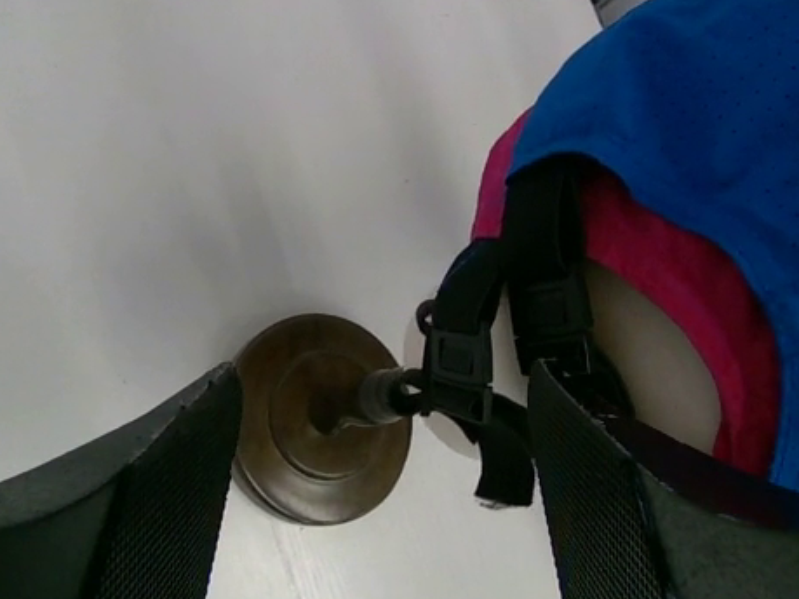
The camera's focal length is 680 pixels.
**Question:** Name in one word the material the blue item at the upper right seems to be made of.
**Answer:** Fabric

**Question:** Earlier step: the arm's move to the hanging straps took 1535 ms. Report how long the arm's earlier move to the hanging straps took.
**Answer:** 1535 ms

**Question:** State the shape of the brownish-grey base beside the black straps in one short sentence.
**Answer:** It is round, like a disc.

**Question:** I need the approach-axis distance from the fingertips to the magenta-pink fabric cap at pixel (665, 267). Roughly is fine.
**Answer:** Around 3 cm.

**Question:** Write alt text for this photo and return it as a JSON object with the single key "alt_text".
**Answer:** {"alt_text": "Two dark gripper fingers near black buckled straps and blue and pink headwear against a pale surface"}

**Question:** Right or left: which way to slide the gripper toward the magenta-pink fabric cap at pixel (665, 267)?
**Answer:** Right.

